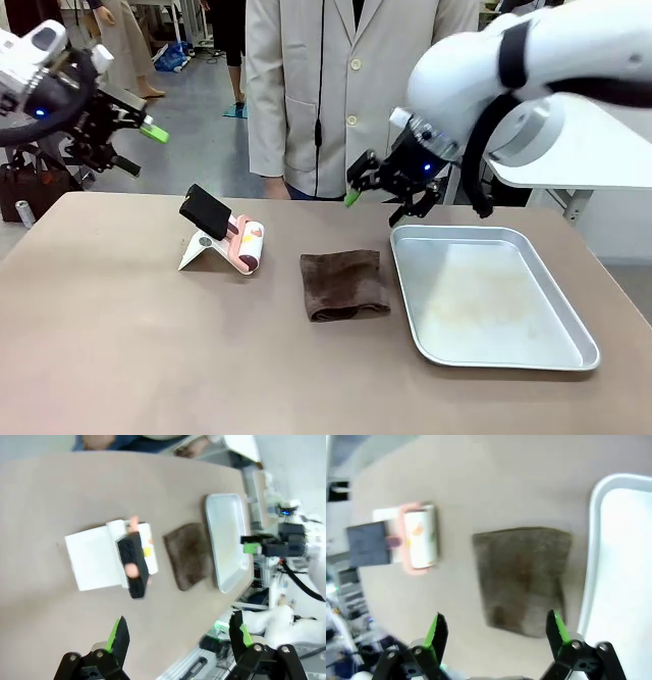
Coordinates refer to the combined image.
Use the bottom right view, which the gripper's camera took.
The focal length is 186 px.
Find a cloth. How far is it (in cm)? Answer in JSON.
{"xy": [522, 578], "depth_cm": 28.1}
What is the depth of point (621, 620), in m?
0.224
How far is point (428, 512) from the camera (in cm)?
32.7
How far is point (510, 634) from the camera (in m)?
0.333
